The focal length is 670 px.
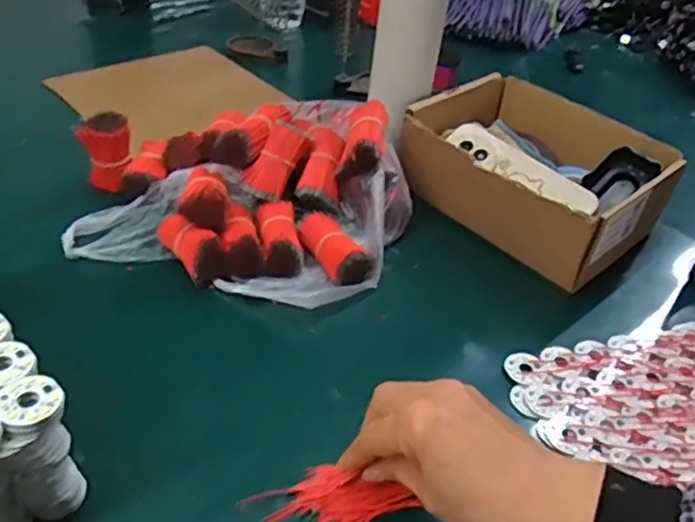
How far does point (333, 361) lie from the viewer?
49.3 centimetres

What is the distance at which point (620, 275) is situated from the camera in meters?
0.61

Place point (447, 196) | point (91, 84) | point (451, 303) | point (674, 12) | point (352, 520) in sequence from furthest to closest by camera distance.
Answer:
1. point (674, 12)
2. point (91, 84)
3. point (447, 196)
4. point (451, 303)
5. point (352, 520)

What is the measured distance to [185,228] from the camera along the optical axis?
0.54m

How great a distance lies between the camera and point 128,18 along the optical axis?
3.169 ft

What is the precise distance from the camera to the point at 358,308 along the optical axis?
539 millimetres

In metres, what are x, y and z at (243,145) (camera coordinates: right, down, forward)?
(-0.090, -0.100, 0.575)

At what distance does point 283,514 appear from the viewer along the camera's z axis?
15.44 inches

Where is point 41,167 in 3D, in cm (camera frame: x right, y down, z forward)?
(-29.4, -9.0, 64.3)

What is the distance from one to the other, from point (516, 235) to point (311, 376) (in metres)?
0.23

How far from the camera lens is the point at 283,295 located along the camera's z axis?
526 mm

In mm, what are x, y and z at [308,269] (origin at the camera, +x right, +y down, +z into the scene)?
(-33, 8, 560)

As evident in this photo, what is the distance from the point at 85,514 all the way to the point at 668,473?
36.3 cm

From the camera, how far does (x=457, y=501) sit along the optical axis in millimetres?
330

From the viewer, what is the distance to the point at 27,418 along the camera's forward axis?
1.073 ft

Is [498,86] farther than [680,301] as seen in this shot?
Yes

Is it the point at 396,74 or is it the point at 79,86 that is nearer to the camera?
the point at 396,74

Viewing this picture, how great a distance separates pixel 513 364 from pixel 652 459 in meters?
0.11

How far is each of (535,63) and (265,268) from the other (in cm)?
65.8

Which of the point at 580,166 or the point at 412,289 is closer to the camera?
the point at 412,289

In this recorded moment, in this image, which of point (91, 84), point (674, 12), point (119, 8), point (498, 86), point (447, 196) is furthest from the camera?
point (674, 12)

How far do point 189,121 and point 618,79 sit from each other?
26.94 inches

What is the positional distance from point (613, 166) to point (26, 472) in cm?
56.1
